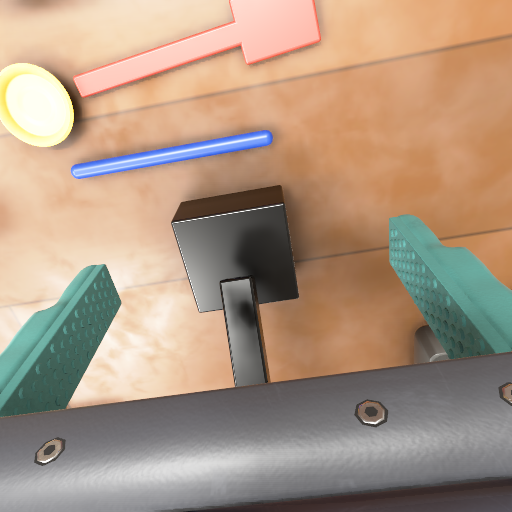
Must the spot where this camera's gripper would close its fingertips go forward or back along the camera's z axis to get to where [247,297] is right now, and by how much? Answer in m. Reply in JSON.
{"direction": "forward", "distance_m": 0.096}

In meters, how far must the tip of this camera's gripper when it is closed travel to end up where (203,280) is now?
0.139

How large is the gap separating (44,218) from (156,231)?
3.49 inches

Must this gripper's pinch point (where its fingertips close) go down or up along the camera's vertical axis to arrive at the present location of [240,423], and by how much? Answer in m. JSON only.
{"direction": "down", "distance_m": 0.023}

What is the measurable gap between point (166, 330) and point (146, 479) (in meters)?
0.316

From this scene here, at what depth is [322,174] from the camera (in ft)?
0.944

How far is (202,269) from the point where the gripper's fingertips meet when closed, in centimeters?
13.4

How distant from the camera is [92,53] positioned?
0.818ft

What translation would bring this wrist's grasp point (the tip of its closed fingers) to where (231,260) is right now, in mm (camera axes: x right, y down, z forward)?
(-14, 1, 125)

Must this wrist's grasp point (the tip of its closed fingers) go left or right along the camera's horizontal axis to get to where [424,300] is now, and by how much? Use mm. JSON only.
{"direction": "right", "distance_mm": 55}

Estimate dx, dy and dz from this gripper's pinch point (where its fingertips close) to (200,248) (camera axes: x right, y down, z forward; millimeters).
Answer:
(-36, -8, 120)

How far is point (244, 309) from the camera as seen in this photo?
0.817 feet

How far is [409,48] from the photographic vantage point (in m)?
0.248

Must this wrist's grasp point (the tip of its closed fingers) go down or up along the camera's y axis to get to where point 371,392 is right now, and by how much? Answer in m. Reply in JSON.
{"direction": "down", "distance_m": 0.019}

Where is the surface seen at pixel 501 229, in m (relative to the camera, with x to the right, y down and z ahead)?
(0.198, -0.021, 0.309)

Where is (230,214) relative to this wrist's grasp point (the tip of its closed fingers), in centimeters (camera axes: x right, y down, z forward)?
(-1.4, -3.1, 10.8)

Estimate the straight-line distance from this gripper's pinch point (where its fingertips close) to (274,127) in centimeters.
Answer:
15.2

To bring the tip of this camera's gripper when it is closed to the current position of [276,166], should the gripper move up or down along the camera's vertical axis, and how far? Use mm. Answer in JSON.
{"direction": "up", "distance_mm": 69}

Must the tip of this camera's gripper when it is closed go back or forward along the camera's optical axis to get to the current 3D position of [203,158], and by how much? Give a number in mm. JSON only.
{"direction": "forward", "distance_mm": 129}

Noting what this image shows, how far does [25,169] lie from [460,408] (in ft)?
1.047
